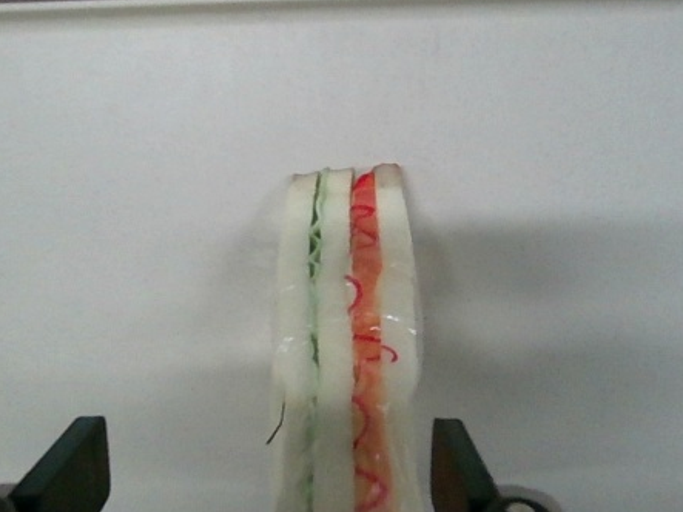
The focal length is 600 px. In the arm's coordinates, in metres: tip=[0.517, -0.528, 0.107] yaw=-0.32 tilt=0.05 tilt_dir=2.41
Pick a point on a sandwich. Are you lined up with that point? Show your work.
Sandwich: pixel (343, 369)
Spot straight below the gripper: (287, 376)
Error right in the image ≈ 0.019 m
Error up in the image ≈ 0.002 m
Image right, in the arm's axes = (cos(yaw), sin(yaw)) = (cos(-0.32), sin(-0.32)) = (0.949, -0.315)
Image up, in the arm's axes = (-sin(yaw), cos(yaw)) = (0.315, 0.949)
Move = error right × image right + error up × image up = 0.019 × (0.949, -0.315) + 0.002 × (0.315, 0.949) = (0.019, -0.004) m
Target = tip + move = (0.517, -0.528) + (0.019, -0.004) = (0.536, -0.532) m
Distance to move = √(0.019² + (-0.004)²) = 0.019 m
Lined up (within 0.02 m)? 0.019 < 0.02, so yes
